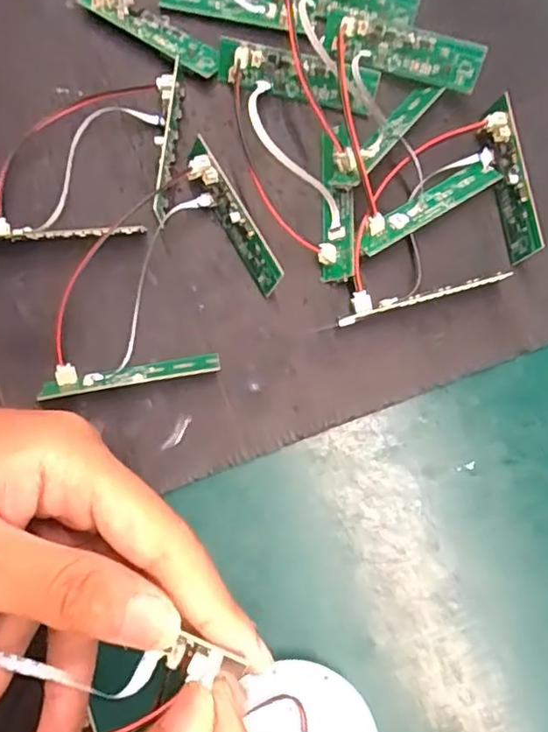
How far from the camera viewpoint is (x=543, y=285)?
1.010 feet

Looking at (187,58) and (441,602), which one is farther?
(187,58)

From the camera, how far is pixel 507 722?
27.7 centimetres

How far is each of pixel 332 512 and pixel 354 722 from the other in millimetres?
85

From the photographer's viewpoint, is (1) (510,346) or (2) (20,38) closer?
(1) (510,346)

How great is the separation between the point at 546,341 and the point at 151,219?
199 millimetres

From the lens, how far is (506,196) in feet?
1.021

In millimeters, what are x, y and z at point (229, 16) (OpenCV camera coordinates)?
(-23, -183, 329)

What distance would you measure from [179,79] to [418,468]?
0.220 metres

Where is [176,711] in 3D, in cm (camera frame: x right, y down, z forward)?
(-2.6, 9.2, 16.7)

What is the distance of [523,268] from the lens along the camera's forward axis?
0.306m

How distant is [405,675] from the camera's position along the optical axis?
28.1 cm

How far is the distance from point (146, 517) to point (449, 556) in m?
0.170

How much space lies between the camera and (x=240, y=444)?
29.6 centimetres

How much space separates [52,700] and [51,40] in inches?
12.54

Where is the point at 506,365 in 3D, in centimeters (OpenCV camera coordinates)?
(11.2, 0.0, 30.6)

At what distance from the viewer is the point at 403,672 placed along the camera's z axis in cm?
28.1

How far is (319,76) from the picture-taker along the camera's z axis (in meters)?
0.313

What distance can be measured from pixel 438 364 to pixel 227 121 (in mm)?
164

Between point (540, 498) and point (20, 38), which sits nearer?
point (540, 498)

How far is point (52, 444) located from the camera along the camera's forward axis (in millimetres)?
174
